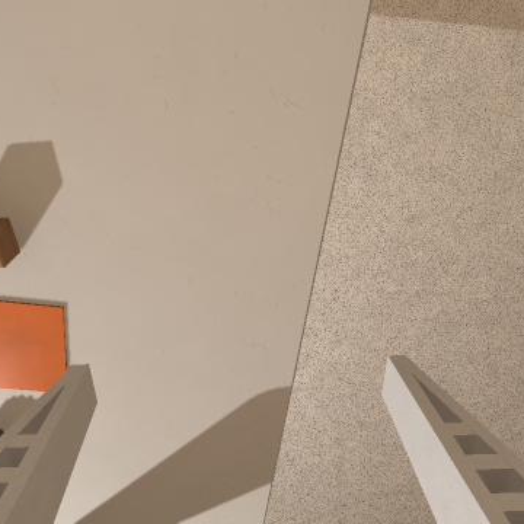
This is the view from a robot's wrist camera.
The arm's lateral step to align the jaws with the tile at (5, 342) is 16.8 centimeters left.
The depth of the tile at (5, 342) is 29.9 centimeters.
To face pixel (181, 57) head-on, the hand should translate 2.9 centimeters left and 9.0 centimeters up.
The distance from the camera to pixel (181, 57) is 21.9 centimeters.
